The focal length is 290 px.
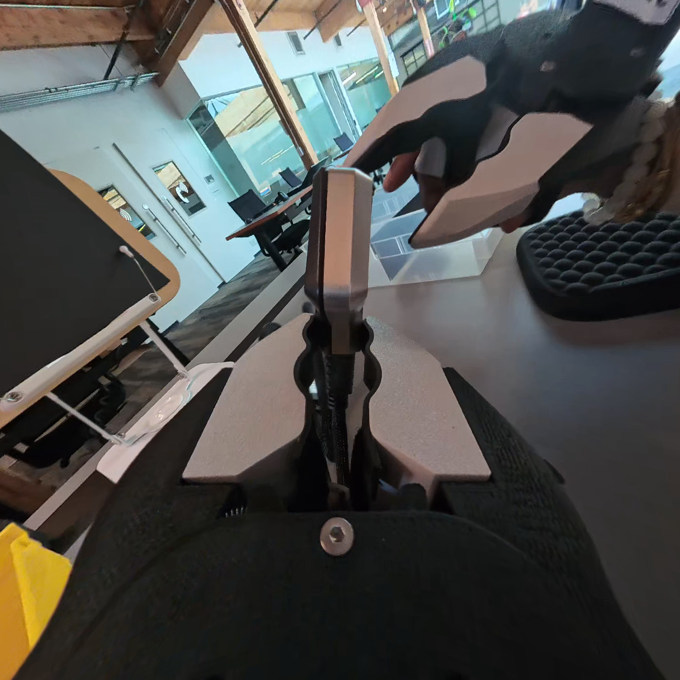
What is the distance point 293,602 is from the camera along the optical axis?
4.2 centimetres

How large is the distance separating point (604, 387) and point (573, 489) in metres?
0.075

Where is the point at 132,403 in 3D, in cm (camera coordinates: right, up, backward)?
(-201.9, -61.5, -277.3)

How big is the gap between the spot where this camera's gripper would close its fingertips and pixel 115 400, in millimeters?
1829

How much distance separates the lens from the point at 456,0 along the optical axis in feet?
15.541

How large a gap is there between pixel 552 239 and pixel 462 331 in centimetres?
13.8

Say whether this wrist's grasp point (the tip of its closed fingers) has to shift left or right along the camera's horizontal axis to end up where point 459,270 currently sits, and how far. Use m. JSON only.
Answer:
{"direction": "right", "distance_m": 0.152}

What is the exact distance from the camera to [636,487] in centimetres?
14.5

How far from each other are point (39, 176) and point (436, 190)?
0.543 m

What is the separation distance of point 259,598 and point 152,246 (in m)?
0.554

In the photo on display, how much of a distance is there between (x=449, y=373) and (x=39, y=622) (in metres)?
0.222

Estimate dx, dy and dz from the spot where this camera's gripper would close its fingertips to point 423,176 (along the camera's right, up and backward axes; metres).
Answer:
(0.051, 0.089, -0.029)

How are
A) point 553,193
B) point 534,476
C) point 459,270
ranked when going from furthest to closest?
point 459,270, point 553,193, point 534,476

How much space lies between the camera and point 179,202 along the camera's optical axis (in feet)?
15.293

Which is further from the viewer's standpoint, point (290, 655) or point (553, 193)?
point (553, 193)

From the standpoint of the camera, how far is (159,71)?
4301 millimetres

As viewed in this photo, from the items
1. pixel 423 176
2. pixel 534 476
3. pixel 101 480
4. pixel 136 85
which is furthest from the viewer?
pixel 136 85

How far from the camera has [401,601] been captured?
42 millimetres

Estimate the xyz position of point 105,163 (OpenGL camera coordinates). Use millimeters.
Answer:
(-3232, 2427, -3930)

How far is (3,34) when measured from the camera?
9.284 ft

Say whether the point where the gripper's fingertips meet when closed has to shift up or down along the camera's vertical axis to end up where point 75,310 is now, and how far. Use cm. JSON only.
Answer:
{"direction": "up", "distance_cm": 2.9}

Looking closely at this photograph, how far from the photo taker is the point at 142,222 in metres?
4.241

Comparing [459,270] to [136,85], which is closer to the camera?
[459,270]

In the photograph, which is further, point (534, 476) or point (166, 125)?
point (166, 125)

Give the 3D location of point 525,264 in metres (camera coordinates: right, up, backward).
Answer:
(0.196, 0.080, -0.301)

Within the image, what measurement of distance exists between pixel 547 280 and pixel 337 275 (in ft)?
0.842

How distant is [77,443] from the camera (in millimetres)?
1465
